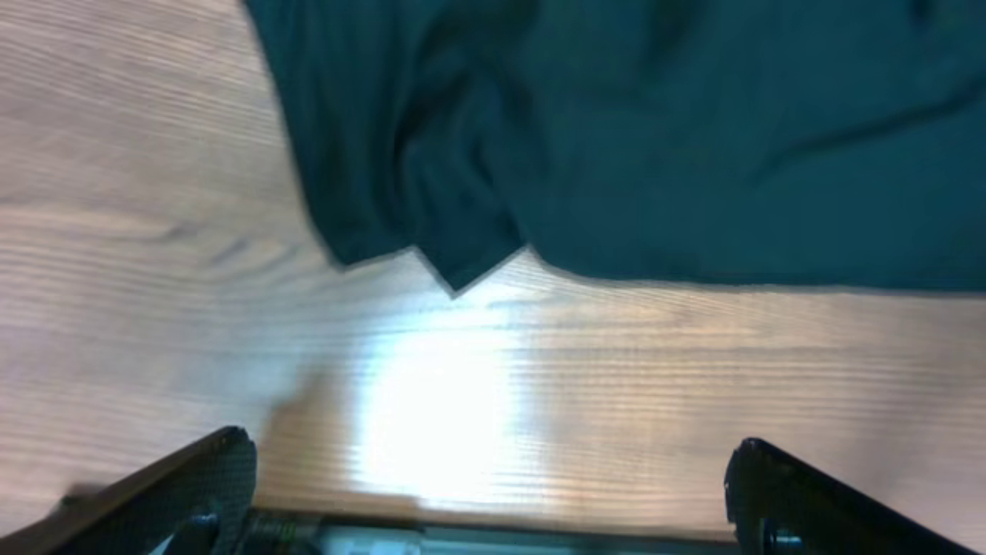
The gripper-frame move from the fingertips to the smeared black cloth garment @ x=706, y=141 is 14.6 cm right, 0.6 cm up and 28.1 cm forward.
